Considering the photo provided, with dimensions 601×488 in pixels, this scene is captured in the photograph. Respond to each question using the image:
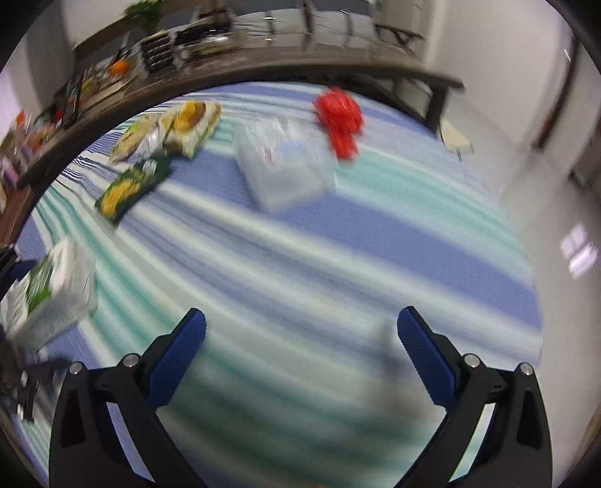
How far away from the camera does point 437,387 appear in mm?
63

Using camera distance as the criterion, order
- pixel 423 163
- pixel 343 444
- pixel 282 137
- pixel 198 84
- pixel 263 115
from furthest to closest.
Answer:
pixel 198 84
pixel 263 115
pixel 423 163
pixel 282 137
pixel 343 444

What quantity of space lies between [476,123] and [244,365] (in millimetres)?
2308

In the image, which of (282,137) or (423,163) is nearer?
(282,137)

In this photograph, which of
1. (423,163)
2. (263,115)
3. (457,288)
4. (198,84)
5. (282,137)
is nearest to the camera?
(457,288)

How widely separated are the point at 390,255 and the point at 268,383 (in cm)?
10.7

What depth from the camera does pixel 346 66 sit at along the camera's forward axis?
1.221ft

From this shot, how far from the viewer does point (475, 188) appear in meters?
0.188

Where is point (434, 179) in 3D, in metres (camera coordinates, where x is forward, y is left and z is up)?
(0.190, -0.130, 0.066)

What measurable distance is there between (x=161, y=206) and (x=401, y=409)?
0.221m

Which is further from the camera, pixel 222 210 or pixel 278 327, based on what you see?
pixel 222 210

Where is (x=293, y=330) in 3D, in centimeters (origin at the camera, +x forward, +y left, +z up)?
(11.8, 0.3, -4.4)

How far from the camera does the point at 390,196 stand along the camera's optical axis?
173 millimetres

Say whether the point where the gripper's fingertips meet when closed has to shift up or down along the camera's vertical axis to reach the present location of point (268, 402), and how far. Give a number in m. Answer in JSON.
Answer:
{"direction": "down", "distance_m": 0.041}

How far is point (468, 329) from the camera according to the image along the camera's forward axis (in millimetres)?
114

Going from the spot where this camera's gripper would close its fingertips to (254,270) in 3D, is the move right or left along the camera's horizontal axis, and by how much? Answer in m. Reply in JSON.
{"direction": "left", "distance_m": 0.028}

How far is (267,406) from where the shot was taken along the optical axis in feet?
0.315

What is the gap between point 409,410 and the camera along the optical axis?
92mm

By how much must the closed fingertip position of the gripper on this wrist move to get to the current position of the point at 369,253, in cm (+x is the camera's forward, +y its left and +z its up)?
(1.5, -4.3, 3.3)

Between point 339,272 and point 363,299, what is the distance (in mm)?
22

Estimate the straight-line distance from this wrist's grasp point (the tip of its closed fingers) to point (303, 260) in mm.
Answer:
32

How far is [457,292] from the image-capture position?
0.421 feet

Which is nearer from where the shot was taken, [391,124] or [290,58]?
[391,124]

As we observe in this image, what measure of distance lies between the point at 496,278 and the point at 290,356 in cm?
16.5

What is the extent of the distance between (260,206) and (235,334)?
0.300 ft

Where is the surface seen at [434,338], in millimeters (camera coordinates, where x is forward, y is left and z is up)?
(78, -55, -37)

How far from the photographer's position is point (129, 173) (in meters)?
0.169
